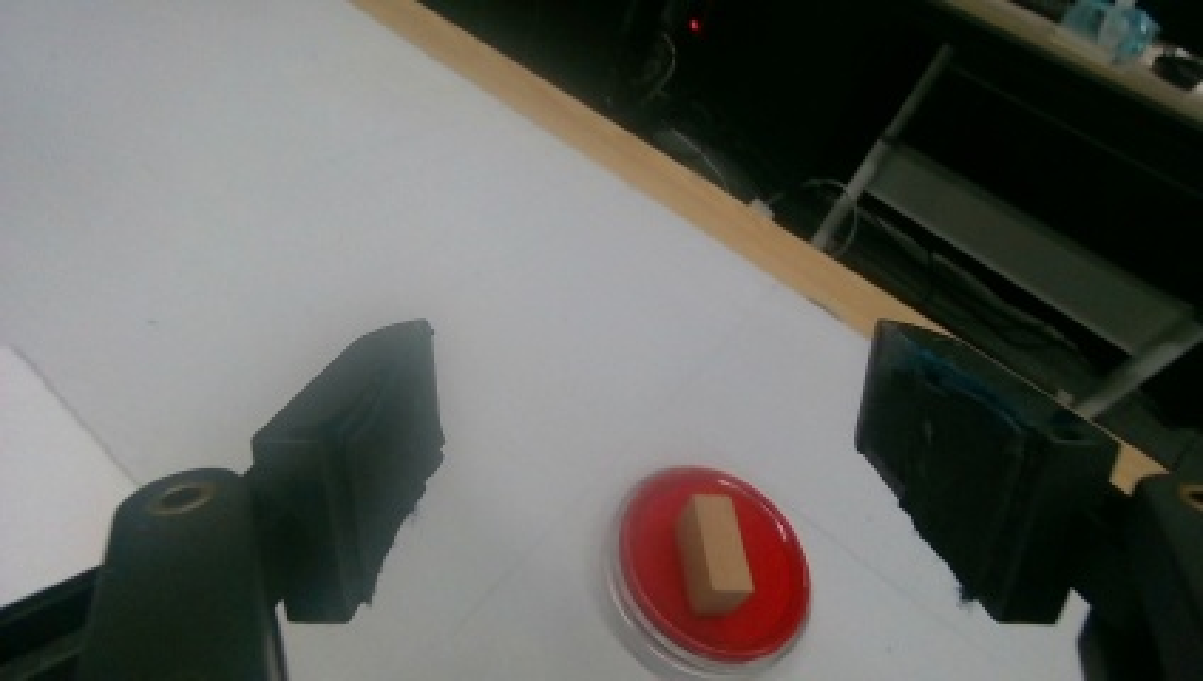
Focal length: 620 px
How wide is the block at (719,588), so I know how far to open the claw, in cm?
2.2
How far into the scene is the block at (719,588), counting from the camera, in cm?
20.0
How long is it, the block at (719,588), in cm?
3.9
